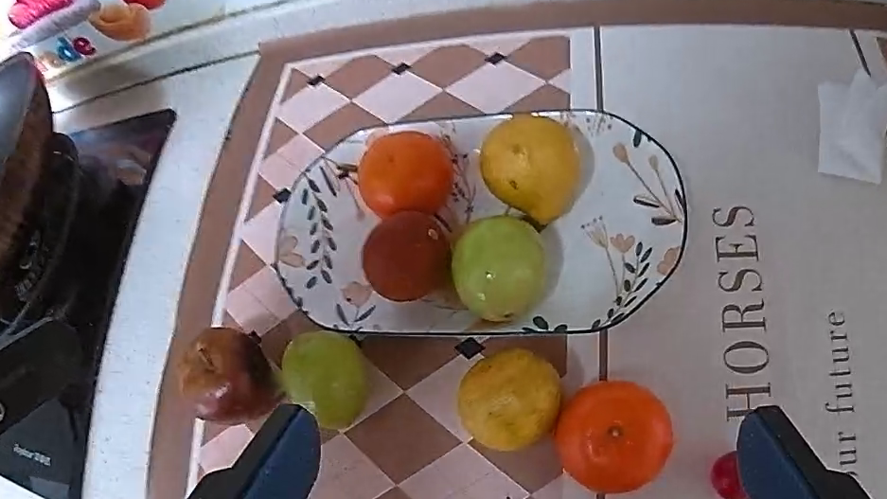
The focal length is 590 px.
<question>If the oval patterned plate @ [616, 243] were pushed directly toward the centre of the photo, which way would it move in the image, right or left?</question>
<answer>Left.</answer>
<question>Turning the photo upside down by flipping it top to bottom, on which side would the oval patterned plate @ [616, 243] appear, right or left?</question>
<answer>Right.</answer>
